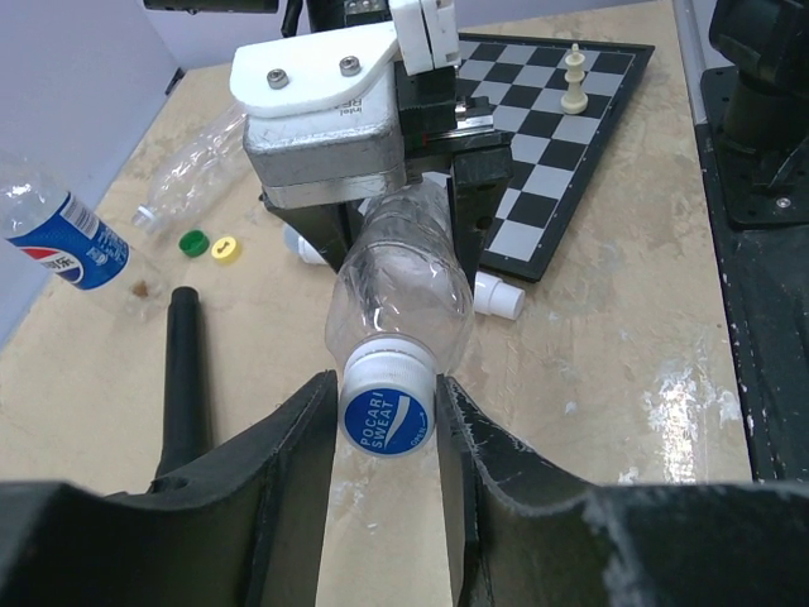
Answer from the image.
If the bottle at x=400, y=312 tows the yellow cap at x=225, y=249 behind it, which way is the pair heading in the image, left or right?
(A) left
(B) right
B

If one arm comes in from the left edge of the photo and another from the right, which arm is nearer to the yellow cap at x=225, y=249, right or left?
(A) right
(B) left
B

